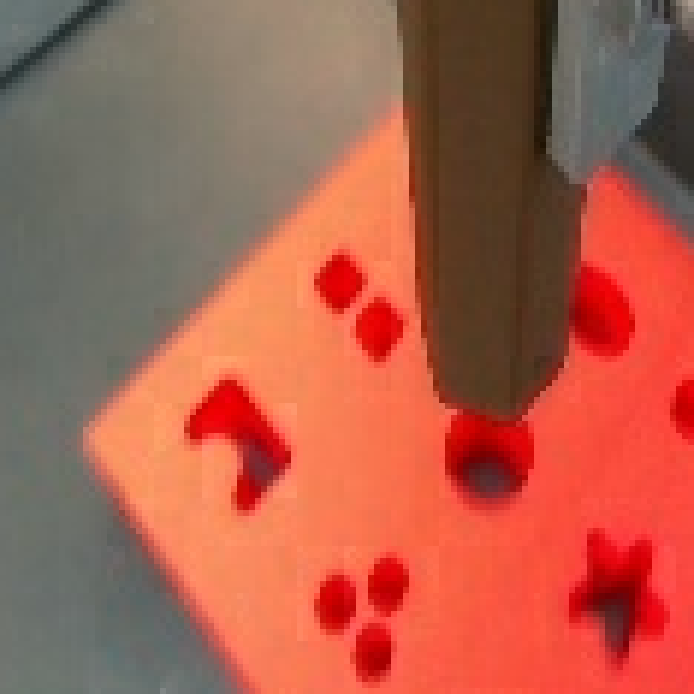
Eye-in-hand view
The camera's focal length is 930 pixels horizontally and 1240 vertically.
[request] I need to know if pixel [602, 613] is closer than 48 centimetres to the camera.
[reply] yep
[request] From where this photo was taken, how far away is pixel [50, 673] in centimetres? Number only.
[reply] 41.4
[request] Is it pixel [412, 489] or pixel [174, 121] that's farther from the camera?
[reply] pixel [174, 121]
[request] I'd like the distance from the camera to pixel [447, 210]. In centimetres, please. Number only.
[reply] 15.6
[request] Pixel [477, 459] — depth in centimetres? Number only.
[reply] 41.4
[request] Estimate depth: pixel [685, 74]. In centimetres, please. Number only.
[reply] 44.5
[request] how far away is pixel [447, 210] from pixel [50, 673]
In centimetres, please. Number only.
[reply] 31.6
